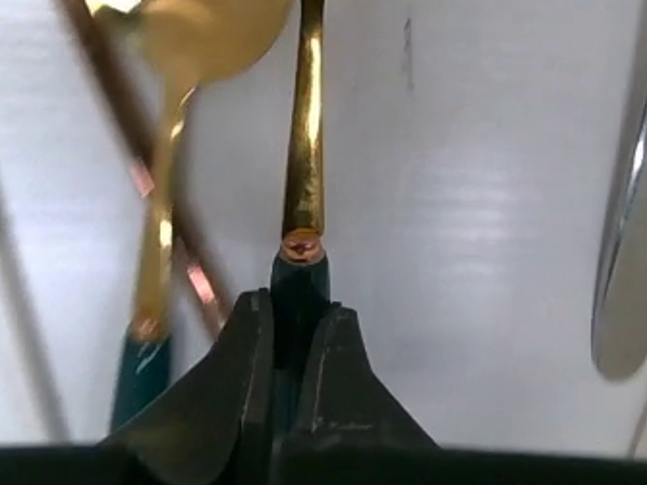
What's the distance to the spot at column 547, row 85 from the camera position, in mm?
~153 mm
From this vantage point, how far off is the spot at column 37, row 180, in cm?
~15.0 cm
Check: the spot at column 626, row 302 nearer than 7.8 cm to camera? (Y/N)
N
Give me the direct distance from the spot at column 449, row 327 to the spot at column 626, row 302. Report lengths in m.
~0.044 m
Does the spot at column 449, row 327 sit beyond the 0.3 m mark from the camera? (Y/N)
N
